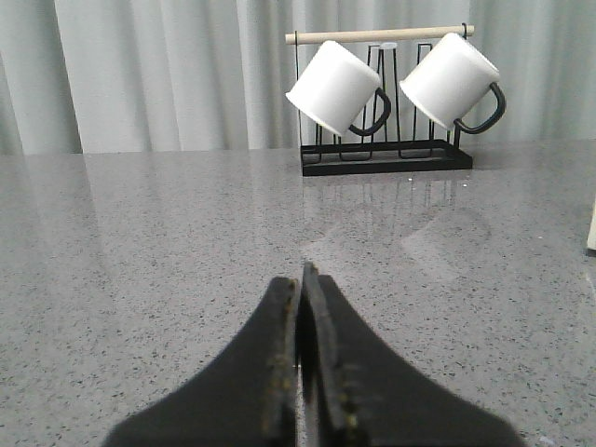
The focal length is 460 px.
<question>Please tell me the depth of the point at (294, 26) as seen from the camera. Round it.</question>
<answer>73 cm</answer>
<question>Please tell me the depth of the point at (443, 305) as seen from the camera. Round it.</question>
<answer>30 cm</answer>
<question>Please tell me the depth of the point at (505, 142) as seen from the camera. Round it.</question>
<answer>76 cm</answer>
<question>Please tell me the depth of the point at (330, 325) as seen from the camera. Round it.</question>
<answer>9 cm</answer>
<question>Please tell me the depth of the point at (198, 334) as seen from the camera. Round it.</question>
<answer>28 cm</answer>
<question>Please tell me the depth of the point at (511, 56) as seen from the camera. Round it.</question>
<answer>74 cm</answer>
